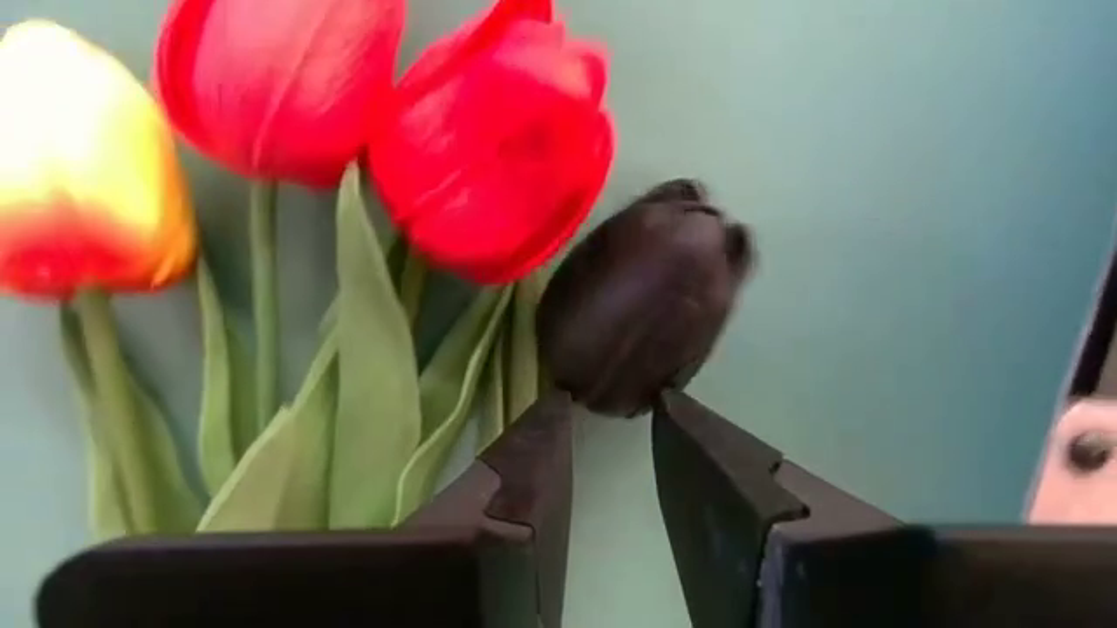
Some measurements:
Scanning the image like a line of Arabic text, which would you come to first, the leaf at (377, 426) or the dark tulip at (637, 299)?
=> The dark tulip
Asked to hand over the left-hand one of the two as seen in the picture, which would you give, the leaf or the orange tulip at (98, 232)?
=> The orange tulip
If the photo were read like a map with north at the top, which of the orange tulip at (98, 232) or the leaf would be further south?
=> The leaf
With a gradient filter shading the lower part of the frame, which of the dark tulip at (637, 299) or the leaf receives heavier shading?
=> The leaf
